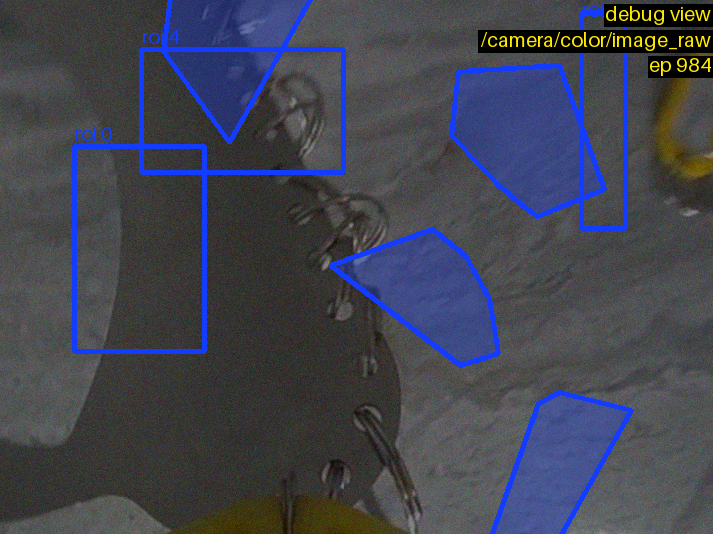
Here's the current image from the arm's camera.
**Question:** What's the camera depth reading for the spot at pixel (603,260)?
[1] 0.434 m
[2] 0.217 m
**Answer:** [2]

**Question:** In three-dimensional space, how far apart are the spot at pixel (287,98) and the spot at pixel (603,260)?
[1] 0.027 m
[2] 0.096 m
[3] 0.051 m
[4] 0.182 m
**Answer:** [2]

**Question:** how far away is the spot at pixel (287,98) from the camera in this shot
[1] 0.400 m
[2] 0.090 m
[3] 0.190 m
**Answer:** [3]

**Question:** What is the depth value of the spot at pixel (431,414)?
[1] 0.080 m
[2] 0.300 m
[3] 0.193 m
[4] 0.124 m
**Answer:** [3]

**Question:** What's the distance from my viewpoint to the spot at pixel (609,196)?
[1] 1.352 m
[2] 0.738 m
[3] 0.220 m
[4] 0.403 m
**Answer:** [3]

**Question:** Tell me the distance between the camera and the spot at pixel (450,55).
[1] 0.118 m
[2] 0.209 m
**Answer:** [2]

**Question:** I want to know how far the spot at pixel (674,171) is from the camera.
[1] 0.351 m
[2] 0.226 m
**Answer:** [2]

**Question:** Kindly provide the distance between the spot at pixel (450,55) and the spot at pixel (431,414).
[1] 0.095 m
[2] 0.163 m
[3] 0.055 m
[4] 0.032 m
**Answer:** [1]

